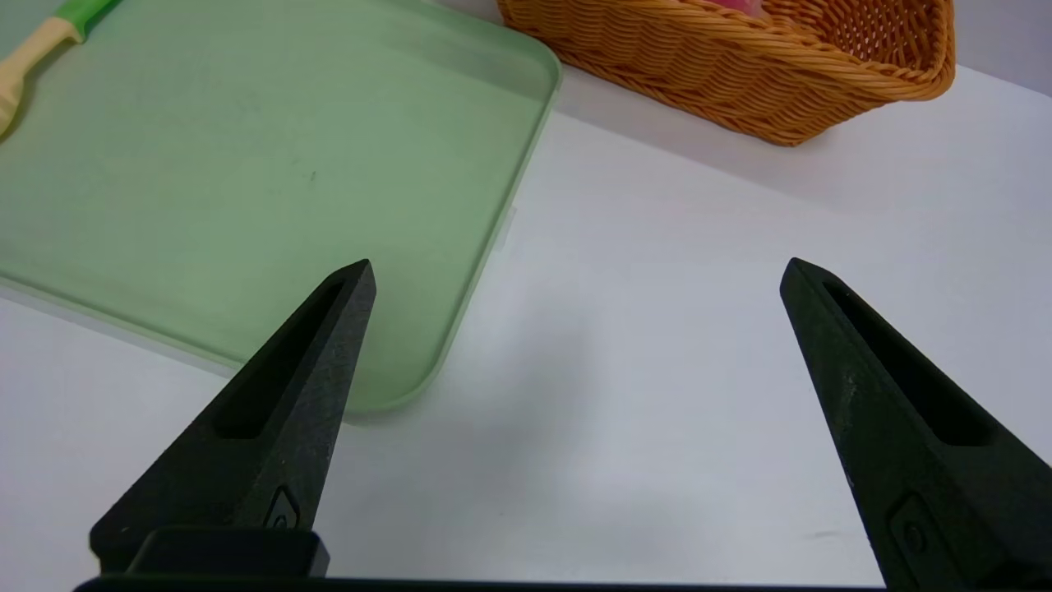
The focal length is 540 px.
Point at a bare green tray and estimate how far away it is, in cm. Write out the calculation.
Location: (257, 142)
Endpoints: (41, 76), (491, 243)
Apparent size = sqrt((491 - 41)^2 + (243 - 76)^2) = 480 px
Actual size: about 26.9 cm
Depth = focal length * actual size / apparent size = 540 * 26.9 / 480 = 30.3 cm
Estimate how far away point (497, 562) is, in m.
0.226
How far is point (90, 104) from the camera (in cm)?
29.3
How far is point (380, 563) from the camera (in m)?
0.219
